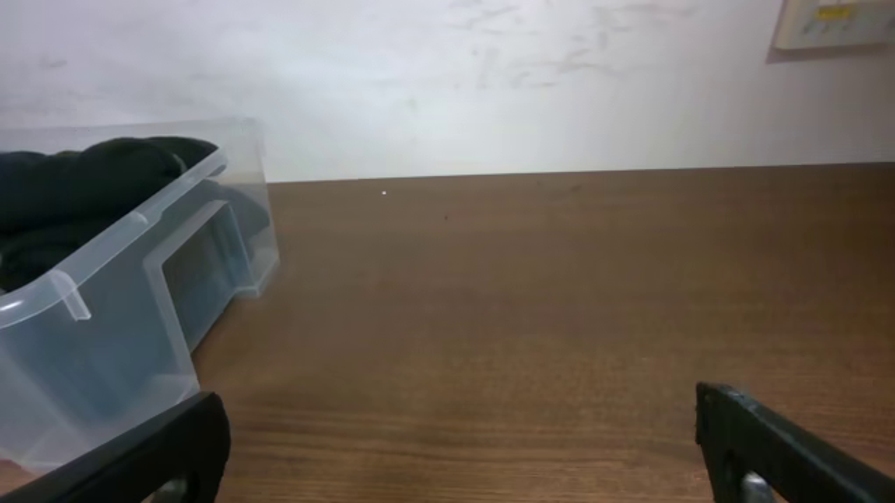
fingertip approach distance the container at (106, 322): 127 millimetres
fingertip-to-container lateral offset: left 179 millimetres
